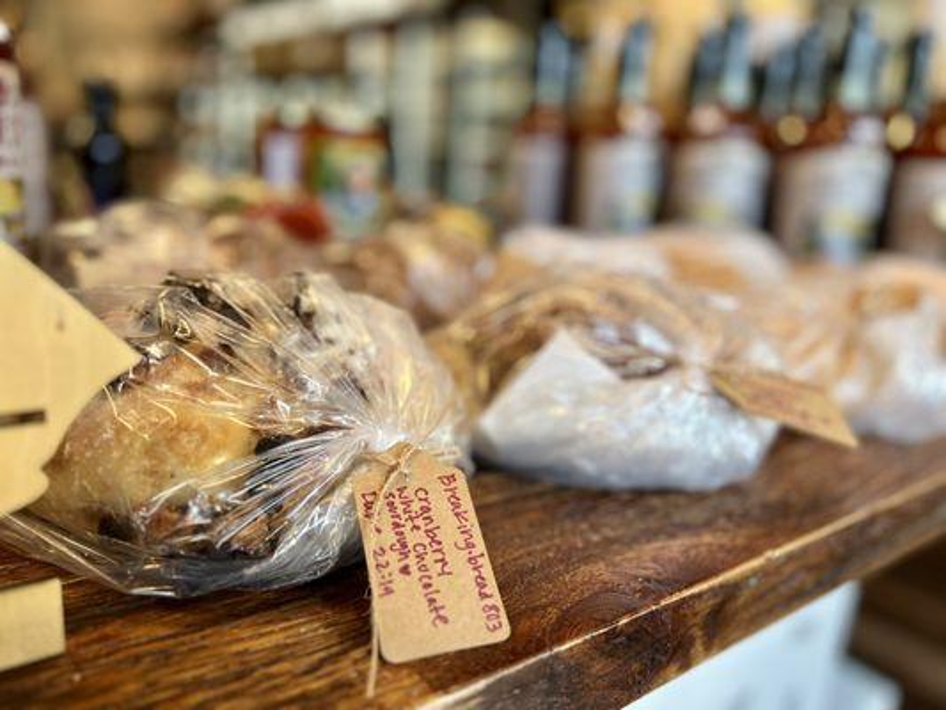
1. Depth to the loaf in plastic bag at (607, 382), please. [millimeters] Number only.
654
2. Depth to the tall dark bottle at (838, 164), please. [millimeters] Number only.
1063
3. Depth to the brown paper tag at (426, 560), please. [millimeters] Number only.
548
4. Depth to the red sauce bottle at (623, 149), please. [millimeters] Number only.
1105
5. width check, the tall dark bottle at (838, 164) vs 160 millimetres: is it wider
Reply YES or NO.
NO
